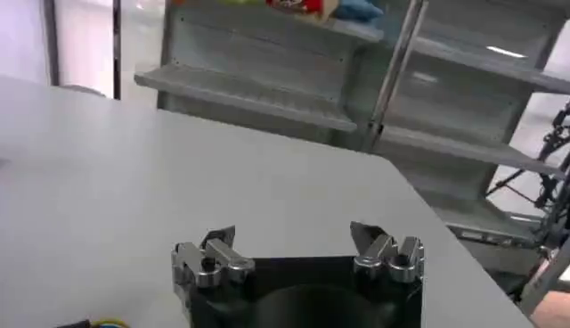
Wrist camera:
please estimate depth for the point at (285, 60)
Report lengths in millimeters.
1456 millimeters from the camera.
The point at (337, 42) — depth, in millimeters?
Roughly 1431 millimeters.
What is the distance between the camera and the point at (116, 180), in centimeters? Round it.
37 centimeters, roughly.
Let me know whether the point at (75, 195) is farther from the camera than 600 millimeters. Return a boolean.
False
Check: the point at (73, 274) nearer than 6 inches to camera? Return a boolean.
False
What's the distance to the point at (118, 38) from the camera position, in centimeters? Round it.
It's 98 centimeters away.
